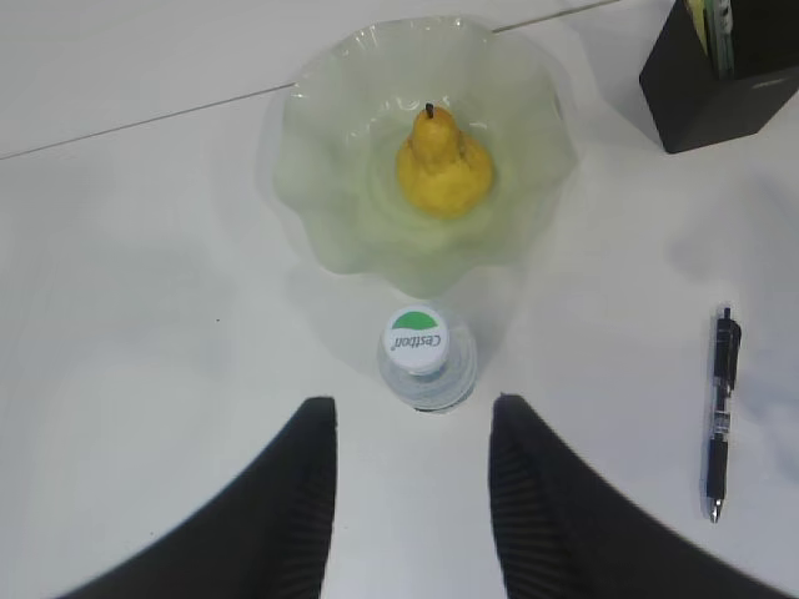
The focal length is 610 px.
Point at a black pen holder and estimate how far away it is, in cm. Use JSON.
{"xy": [700, 109], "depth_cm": 41.9}
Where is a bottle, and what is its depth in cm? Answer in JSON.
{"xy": [426, 350], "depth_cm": 28.9}
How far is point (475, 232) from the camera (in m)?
0.48
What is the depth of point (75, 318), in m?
0.50
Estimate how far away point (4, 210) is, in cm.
53.6
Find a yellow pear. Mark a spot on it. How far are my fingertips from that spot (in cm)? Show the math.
Where the fingertips would meet: at (411, 440), depth ≈ 12.0 cm
Yellow pear: at (445, 169), depth ≈ 43.1 cm
Forward = object depth - fingertip depth = 43.1 - 12.0 = 31.1 cm
Right of the fingertips ≈ 2.9 cm
Down from the fingertips ≈ -10.9 cm
Straight-line distance = sqrt(forward^2 + right^2 + down^2) = sqrt(31.1^2 + 2.9^2 + (-10.9)^2) = 33.1 cm
